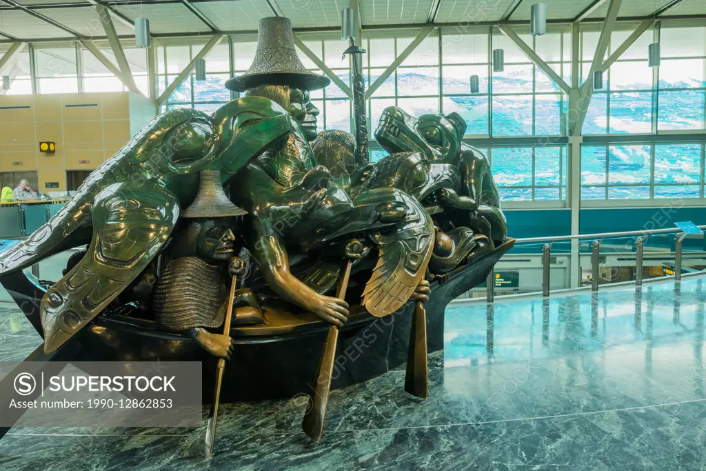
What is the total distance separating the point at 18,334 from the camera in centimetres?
457

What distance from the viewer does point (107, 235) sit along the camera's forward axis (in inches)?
92.2

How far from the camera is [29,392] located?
2475 mm

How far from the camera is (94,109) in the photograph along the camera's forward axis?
1521 cm

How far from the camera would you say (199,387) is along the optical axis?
2852mm

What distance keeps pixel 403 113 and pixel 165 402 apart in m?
2.29

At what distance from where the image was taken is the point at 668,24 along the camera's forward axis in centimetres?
1698

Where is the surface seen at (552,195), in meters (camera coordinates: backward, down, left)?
(-17.95, -1.24, -6.17)

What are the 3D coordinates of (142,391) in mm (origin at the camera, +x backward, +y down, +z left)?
(-2871, 770, 1041)

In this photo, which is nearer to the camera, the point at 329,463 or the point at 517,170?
the point at 329,463

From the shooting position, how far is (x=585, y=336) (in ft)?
14.9

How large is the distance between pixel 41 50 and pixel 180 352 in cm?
1841

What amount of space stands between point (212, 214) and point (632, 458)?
2125 mm

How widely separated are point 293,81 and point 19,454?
8.27ft

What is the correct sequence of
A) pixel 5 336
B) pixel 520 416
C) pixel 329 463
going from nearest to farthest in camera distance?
1. pixel 329 463
2. pixel 520 416
3. pixel 5 336

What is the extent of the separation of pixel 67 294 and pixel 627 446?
2.51m

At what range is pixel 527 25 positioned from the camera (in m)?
16.7

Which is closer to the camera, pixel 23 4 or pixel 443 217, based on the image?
pixel 443 217

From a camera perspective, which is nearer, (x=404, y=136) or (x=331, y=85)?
(x=404, y=136)

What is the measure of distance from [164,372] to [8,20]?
16068mm

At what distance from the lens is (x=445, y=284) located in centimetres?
370

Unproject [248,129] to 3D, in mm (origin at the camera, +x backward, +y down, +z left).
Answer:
(-2717, -493, 489)

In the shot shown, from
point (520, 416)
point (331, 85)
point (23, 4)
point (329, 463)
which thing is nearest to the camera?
point (329, 463)
